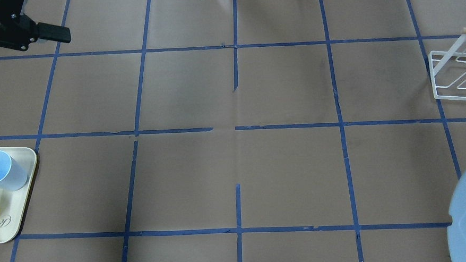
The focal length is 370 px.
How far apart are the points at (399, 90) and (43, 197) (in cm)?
87.1
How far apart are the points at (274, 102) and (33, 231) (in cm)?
61.8
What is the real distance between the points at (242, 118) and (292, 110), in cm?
12.2
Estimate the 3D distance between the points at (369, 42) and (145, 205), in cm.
69.0
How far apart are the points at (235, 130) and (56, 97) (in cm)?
46.8
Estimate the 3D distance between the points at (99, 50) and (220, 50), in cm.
32.7
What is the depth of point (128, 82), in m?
0.952
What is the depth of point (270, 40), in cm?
98.6
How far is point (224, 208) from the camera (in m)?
0.804
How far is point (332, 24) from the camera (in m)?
0.993
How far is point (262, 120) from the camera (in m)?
0.890
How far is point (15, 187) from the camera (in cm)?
83.3
